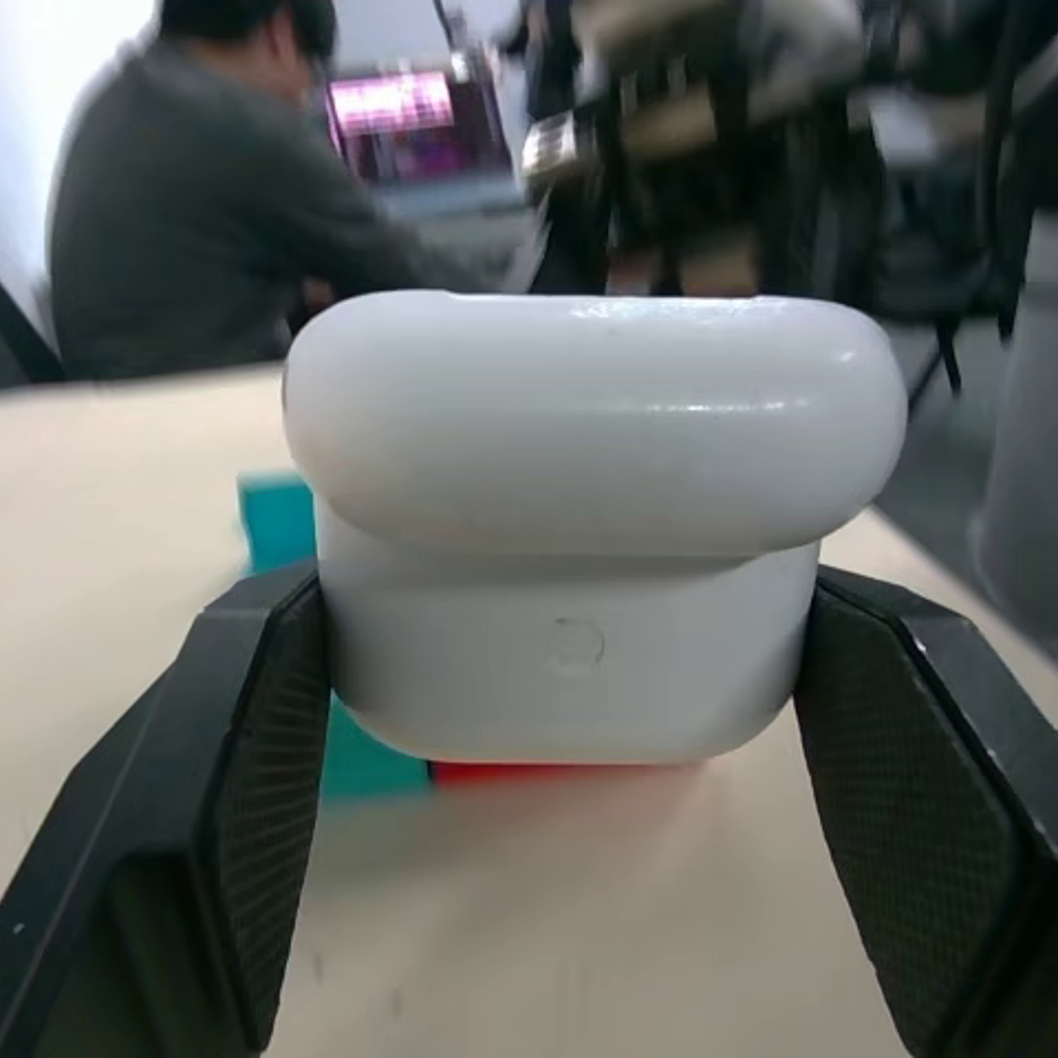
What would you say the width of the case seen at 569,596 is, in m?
Approximately 0.049 m.
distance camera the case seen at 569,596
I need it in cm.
Approximately 8.2 cm.
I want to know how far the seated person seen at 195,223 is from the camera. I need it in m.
Approximately 0.900 m.
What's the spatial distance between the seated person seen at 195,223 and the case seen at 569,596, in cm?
Approximately 93.9 cm.
